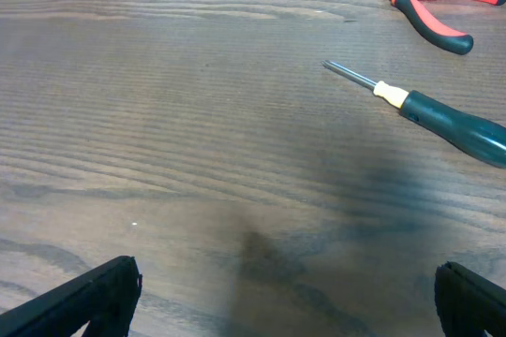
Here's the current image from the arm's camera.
Q: Gripper needs to face the dark-handled screwdriver seen at <477, 135>. What's the shift across and up/down?
[1] left: 113 millimeters / up: 11 millimeters
[2] right: 113 millimeters / up: 11 millimeters
A: 2
Q: What is the remaining forward travel for the fingers to reach the dark-handled screwdriver seen at <477, 135>?
[1] 29 millimeters
[2] 54 millimeters
[3] 100 millimeters
[4] 187 millimeters
A: 3
